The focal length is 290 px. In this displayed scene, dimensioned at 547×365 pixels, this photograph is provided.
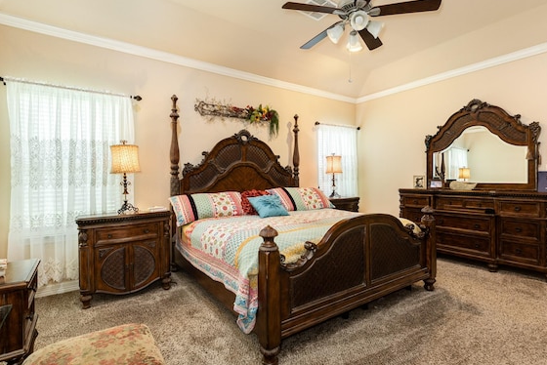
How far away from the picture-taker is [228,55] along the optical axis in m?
4.03

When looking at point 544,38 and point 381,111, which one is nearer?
point 544,38

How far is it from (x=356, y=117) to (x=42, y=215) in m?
5.31

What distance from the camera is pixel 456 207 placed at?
3935 mm

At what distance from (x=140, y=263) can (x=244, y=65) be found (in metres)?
3.07

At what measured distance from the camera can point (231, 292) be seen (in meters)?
2.32

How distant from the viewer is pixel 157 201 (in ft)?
12.5

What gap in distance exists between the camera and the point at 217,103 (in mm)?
4226

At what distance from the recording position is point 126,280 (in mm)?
2960

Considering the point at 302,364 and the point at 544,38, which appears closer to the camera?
the point at 302,364

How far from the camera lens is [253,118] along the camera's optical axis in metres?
4.51

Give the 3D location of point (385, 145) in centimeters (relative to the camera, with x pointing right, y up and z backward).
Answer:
(214, 71, -538)

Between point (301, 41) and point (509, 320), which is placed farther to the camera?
point (301, 41)

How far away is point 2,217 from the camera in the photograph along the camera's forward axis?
292cm

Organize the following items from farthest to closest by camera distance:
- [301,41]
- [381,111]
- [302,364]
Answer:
[381,111] → [301,41] → [302,364]

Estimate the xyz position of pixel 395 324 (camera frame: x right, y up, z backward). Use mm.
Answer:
(1007, -1171, -2363)

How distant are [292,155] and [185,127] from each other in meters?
1.89

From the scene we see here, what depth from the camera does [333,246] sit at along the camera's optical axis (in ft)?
7.48

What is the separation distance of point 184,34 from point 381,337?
3.86 m

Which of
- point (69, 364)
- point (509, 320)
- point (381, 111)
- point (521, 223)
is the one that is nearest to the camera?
point (69, 364)

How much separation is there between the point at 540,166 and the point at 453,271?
5.74ft

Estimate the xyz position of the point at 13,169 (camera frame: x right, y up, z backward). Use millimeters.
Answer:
(-2573, 135, -2888)

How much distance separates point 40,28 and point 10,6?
10.7 inches
